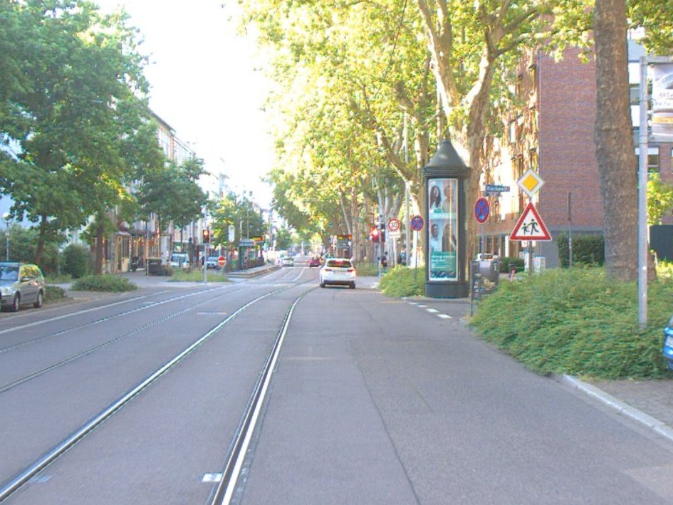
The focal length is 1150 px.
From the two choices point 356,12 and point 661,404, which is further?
point 356,12

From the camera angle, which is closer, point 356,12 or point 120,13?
point 356,12

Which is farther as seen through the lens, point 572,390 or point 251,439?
point 572,390

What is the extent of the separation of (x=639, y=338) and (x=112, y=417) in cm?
712

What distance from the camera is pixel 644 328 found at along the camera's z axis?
48.3ft

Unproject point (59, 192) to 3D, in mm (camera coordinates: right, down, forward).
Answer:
(-10380, -2126, 43328)

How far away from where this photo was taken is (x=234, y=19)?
45.3 m

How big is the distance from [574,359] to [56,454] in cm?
835

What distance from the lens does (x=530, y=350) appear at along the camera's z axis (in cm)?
1667

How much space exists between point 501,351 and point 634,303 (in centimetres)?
306

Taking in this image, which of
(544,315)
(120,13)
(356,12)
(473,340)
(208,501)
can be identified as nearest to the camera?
(208,501)

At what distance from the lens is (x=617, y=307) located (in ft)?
53.7

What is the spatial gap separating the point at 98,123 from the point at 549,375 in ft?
110

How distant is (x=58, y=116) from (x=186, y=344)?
120ft

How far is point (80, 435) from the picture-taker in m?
9.81

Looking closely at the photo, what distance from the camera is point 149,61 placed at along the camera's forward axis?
5768 centimetres

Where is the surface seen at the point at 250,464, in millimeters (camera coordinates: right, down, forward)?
(-631, 1479, 8417)

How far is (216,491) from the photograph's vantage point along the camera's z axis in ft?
24.5

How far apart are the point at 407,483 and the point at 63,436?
139 inches

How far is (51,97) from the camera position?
44142 millimetres

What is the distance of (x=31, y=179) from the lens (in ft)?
137

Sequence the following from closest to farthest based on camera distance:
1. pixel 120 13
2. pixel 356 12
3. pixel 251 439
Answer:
pixel 251 439 < pixel 356 12 < pixel 120 13

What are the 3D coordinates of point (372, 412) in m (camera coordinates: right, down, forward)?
(0.36, 1.50, 11.27)
